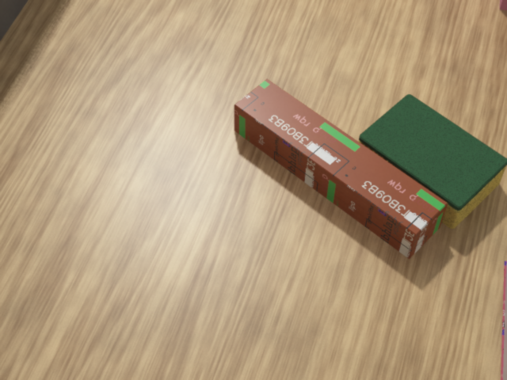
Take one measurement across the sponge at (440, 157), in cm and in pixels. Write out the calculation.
True size ≈ 11.2 cm
Endpoints: (390, 109), (483, 199)
Apparent size = sqrt((483 - 390)^2 + (199 - 109)^2) = 129 px
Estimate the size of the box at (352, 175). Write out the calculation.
True size ≈ 20.2 cm
Endpoints: (245, 96), (432, 234)
Apparent size = sqrt((432 - 245)^2 + (234 - 96)^2) = 232 px
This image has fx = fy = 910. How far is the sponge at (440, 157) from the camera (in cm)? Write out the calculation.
Distance = focal length * true size / apparent size = 910 * 11.2 / 129 = 79.0 cm
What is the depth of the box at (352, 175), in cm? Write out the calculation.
Distance = focal length * true size / apparent size = 910 * 20.2 / 232 = 79.2 cm
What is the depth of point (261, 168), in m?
0.80
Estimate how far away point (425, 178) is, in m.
0.76
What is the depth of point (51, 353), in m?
0.70
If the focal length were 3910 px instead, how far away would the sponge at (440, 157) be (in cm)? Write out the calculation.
Distance = focal length * true size / apparent size = 3910 * 11.2 / 129 = 339.5 cm
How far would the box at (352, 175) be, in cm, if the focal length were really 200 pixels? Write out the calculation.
Distance = focal length * true size / apparent size = 200 * 20.2 / 232 = 17.4 cm
